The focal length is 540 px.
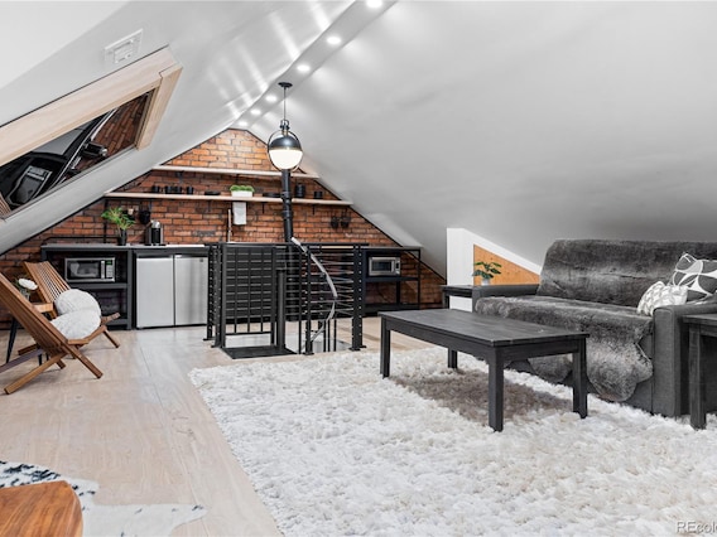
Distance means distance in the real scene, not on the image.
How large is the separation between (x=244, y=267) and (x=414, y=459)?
181 inches

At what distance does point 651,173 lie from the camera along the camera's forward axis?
144 inches

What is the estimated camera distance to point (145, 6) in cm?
159

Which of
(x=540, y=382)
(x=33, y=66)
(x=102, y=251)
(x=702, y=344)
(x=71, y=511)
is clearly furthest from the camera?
(x=102, y=251)

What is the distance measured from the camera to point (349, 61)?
4398 mm

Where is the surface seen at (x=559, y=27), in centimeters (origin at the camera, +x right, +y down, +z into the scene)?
(110, -132, 297)

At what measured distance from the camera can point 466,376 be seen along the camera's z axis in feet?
12.4

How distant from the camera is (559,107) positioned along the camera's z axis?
3.56m

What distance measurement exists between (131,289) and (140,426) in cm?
354

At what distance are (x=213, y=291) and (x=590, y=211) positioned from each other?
3.52 m

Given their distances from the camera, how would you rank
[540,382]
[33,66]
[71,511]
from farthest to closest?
[540,382]
[33,66]
[71,511]

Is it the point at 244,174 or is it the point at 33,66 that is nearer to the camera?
the point at 33,66

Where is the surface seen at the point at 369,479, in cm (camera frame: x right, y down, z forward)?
(4, 83, 212)

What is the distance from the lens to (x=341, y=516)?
1831 millimetres

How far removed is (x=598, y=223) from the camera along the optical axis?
463 cm

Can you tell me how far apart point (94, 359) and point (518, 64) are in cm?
389

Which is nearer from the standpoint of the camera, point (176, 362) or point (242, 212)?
point (176, 362)

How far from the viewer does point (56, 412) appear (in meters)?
2.98

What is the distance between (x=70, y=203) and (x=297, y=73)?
2560mm

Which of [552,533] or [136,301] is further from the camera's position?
[136,301]

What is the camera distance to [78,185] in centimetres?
434

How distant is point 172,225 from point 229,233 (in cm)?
72

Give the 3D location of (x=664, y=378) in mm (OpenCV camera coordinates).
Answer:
(1639, 591, 2908)
